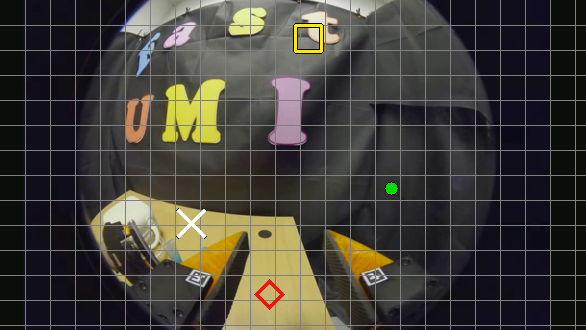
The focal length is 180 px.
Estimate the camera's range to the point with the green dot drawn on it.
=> 70.8 cm
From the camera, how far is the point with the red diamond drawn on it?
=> 37.1 cm
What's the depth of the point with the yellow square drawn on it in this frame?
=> 64.4 cm
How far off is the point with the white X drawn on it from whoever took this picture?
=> 64.6 cm
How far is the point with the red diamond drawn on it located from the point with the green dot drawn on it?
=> 66.5 cm
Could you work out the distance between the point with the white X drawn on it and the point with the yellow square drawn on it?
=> 108.3 cm
